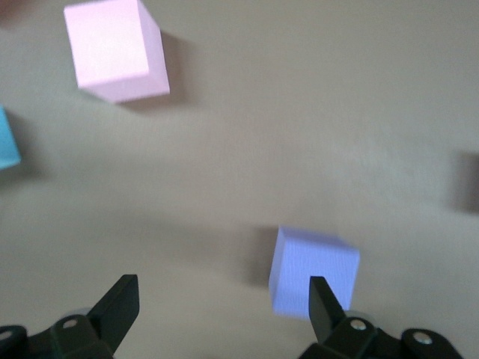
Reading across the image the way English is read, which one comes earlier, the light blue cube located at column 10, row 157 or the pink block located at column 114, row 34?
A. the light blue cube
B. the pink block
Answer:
A
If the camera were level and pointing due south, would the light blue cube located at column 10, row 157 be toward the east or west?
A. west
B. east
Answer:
B
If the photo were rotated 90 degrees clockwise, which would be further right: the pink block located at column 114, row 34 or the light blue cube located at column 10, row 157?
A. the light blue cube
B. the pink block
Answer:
B
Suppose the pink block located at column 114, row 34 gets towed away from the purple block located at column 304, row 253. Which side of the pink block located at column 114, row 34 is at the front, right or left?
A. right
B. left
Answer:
B
